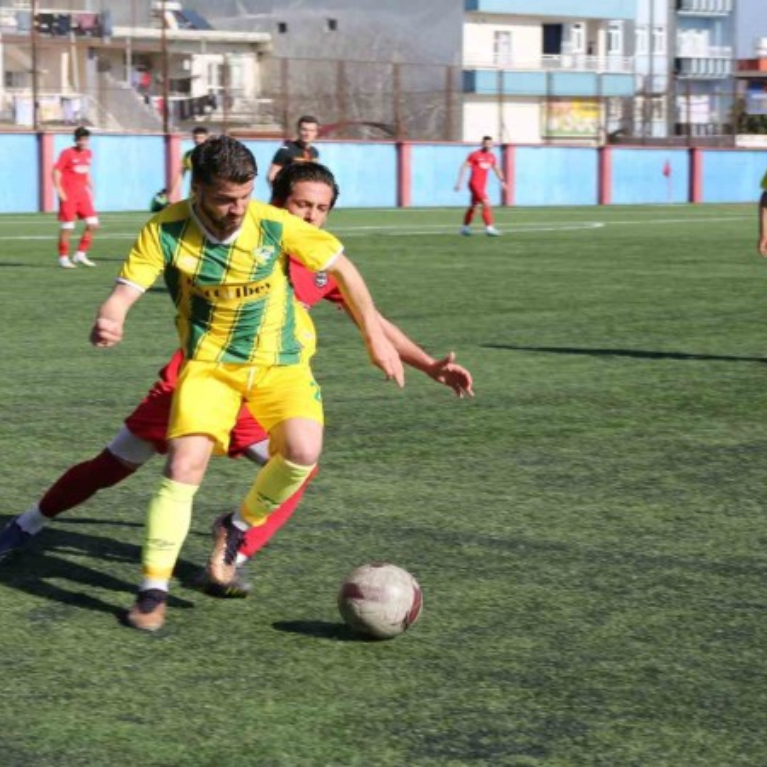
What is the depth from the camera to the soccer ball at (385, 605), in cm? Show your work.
Opposite edges: (336, 601), (423, 601)
Physical size across the line of sight ≈ 26.5 cm
Size in pixels = 423 - 336 = 87 px
Focal length ≈ 1790 px
Distance from the camera = focal length * physical size / size in pixels = 1790 * 26.5 / 87 = 545.2 cm
